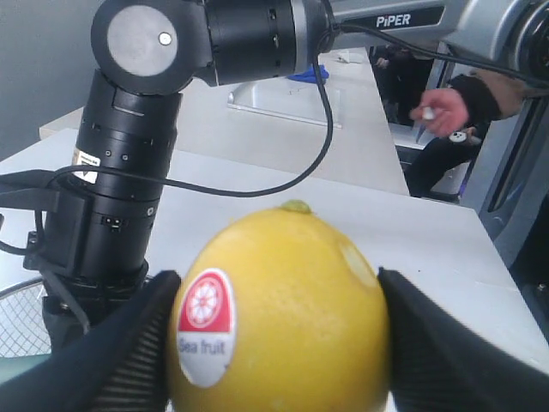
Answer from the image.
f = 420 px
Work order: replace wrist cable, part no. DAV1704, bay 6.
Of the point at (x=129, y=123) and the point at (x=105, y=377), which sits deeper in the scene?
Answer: The point at (x=129, y=123).
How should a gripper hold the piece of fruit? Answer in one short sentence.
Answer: Close the jaws gently around its sides, so it neither bruises nor rolls away.
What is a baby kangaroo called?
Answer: A joey
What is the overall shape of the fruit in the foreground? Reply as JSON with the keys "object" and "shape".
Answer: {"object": "fruit", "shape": "round"}
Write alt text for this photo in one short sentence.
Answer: A yellow-orange fruit with a sticker sits close to the camera, with a black robot arm over a white table behind it.
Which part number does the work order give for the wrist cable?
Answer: DAV1704
